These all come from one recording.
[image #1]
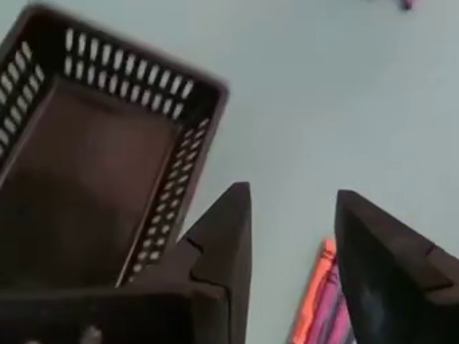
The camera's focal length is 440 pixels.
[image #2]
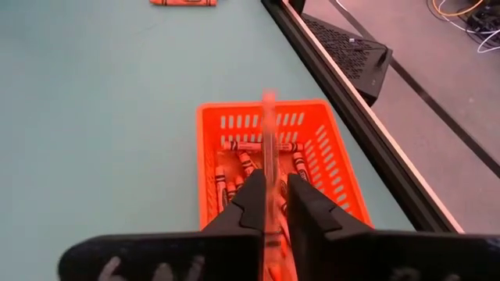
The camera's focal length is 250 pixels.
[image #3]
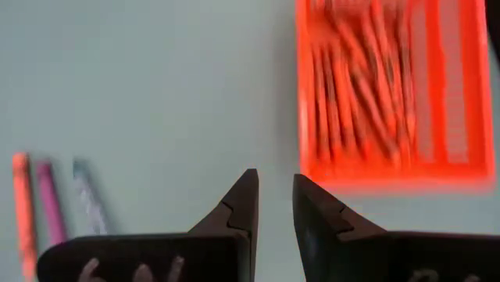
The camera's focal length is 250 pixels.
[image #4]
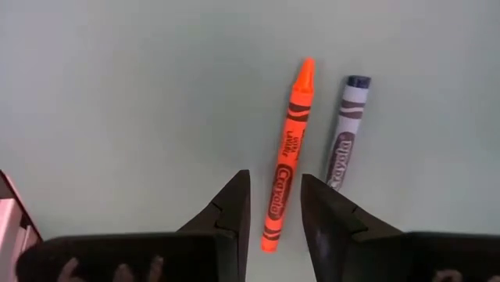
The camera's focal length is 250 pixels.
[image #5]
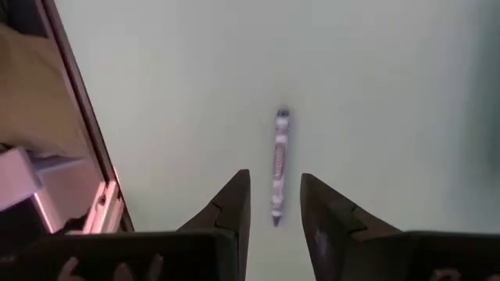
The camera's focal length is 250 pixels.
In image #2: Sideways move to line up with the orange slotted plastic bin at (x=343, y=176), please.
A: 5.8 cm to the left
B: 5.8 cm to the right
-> B
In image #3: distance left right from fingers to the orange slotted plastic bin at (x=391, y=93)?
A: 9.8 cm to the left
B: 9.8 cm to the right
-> B
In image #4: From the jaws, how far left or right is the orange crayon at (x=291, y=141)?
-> 0.5 cm to the right
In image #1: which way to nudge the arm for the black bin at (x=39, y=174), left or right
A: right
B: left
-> B
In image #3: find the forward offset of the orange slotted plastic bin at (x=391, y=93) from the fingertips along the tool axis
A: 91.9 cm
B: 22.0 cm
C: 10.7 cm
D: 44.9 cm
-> C
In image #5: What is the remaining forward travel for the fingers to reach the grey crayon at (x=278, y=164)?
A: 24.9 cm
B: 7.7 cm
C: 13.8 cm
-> B
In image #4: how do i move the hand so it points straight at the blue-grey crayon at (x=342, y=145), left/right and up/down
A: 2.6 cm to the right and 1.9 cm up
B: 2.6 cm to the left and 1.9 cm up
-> A
